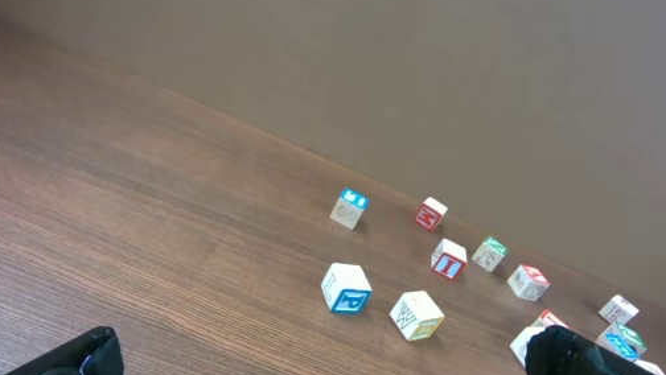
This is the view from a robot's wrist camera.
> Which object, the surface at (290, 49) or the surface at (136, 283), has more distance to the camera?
The surface at (290, 49).
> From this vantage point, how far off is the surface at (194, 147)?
Approximately 20.0 inches.
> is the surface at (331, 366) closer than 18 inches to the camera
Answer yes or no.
Yes.
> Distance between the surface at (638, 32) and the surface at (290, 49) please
Approximately 16.8 inches.
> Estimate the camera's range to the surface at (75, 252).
Approximately 12.1 inches.
